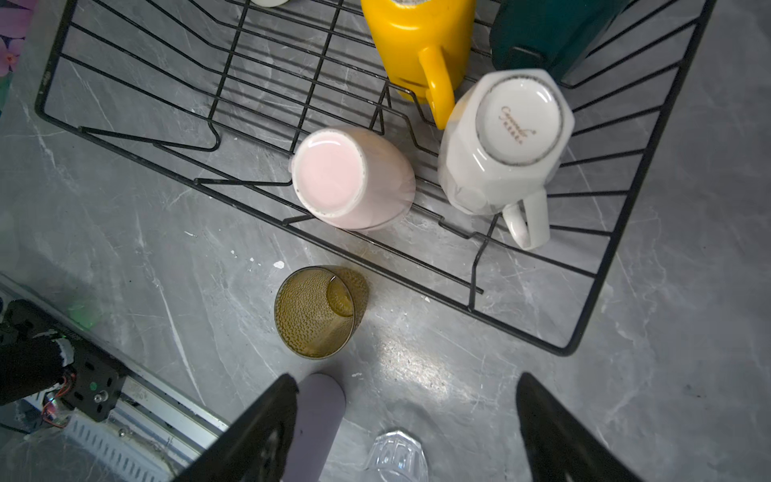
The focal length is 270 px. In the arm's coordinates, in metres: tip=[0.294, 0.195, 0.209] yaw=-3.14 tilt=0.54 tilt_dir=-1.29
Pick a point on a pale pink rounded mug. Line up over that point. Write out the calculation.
Pale pink rounded mug: at (351, 173)
Where the gripper would land: (428, 295)
Gap right in the picture ≈ -0.042 m
Gap up in the picture ≈ 0.090 m
Picture right, in the arm's axes = (cos(yaw), sin(yaw)) = (cos(-3.14), sin(-3.14)) = (-1.000, -0.002)
Picture up, in the arm's axes = (-sin(yaw), cos(yaw)) = (0.002, -1.000)
Move = gap right × picture right + gap up × picture up = -0.042 × (-1.000, -0.002) + 0.090 × (0.002, -1.000) = (0.042, -0.090) m
Goal = tip + move = (0.294, 0.195) + (0.042, -0.090) = (0.336, 0.105) m
Distance to move = √(0.042² + (-0.090)²) = 0.099 m
Lined up before the move (within 0.02 m)? 0.099 ≥ 0.02, so no
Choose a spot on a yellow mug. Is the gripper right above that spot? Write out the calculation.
Yellow mug: at (421, 32)
Where the gripper would land: (428, 295)
Gap right in the picture ≈ 0.000 m
Gap up in the picture ≈ 0.176 m
Picture right, in the arm's axes = (cos(yaw), sin(yaw)) = (cos(-3.14), sin(-3.14)) = (-1.000, -0.002)
Picture up, in the arm's axes = (-sin(yaw), cos(yaw)) = (0.002, -1.000)
Move = gap right × picture right + gap up × picture up = 0.000 × (-1.000, -0.002) + 0.176 × (0.002, -1.000) = (0.000, -0.176) m
Goal = tip + move = (0.294, 0.195) + (0.000, -0.176) = (0.294, 0.019) m
Distance to move = √(0.000² + (-0.176)²) = 0.176 m
Lined up (within 0.02 m)? 0.176 ≥ 0.02, so no
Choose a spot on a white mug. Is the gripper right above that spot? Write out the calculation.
White mug: at (510, 126)
Where the gripper would land: (428, 295)
Gap right in the picture ≈ 0.050 m
Gap up in the picture ≈ 0.109 m
Picture right, in the arm's axes = (cos(yaw), sin(yaw)) = (cos(-3.14), sin(-3.14)) = (-1.000, -0.002)
Picture up, in the arm's axes = (-sin(yaw), cos(yaw)) = (0.002, -1.000)
Move = gap right × picture right + gap up × picture up = 0.050 × (-1.000, -0.002) + 0.109 × (0.002, -1.000) = (-0.050, -0.109) m
Goal = tip + move = (0.294, 0.195) + (-0.050, -0.109) = (0.244, 0.086) m
Distance to move = √((-0.050)² + (-0.109)²) = 0.120 m
Lined up (within 0.02 m)? 0.120 ≥ 0.02, so no
